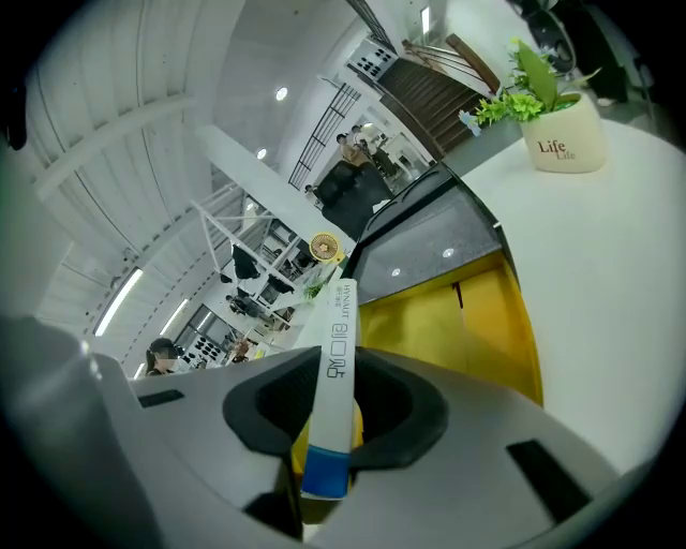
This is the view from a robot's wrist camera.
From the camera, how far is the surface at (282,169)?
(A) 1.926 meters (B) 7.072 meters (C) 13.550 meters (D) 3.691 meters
B
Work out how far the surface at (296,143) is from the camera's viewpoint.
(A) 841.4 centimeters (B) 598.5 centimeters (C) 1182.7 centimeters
B
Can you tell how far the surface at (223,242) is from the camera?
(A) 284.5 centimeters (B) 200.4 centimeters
B
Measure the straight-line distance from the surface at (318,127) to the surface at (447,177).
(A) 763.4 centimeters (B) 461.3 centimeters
A
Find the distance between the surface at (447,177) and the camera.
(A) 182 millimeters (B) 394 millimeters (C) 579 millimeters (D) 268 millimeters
A
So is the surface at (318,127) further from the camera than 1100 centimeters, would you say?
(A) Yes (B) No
B
